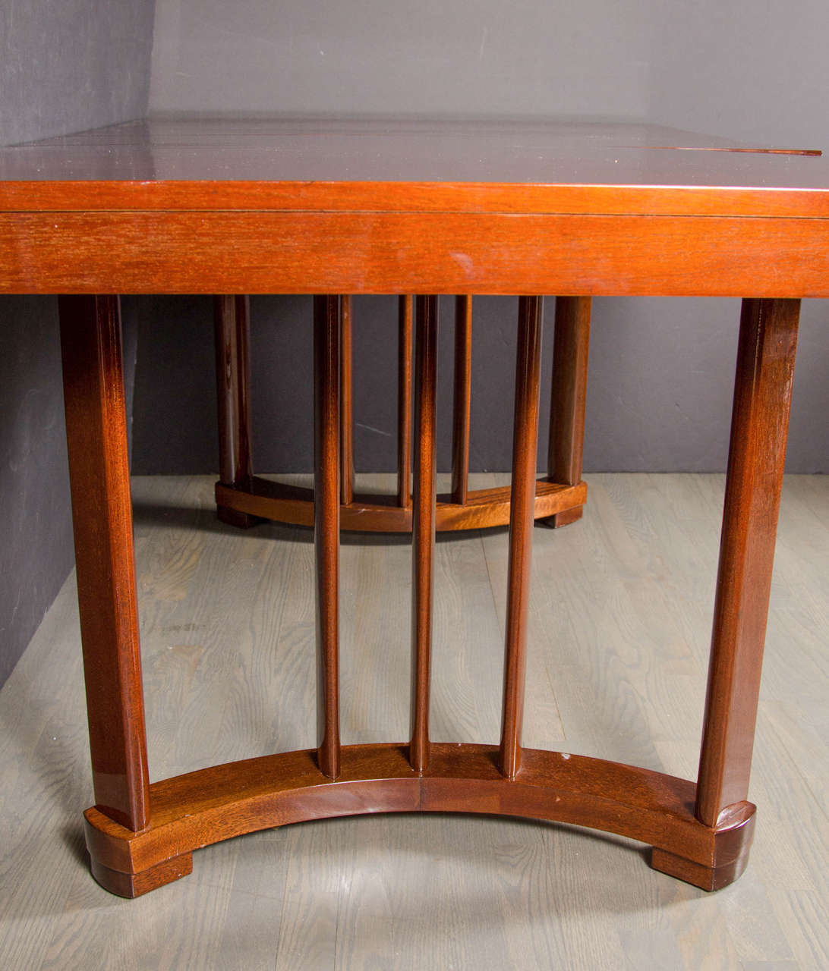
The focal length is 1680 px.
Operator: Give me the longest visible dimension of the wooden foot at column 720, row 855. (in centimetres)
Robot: 10.5 cm
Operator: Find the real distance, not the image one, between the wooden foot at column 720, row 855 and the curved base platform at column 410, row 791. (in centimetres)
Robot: 35.0 cm
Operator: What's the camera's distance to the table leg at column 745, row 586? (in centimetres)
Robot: 173.8 cm
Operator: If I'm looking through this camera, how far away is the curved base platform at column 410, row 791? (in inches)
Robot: 74.7 in
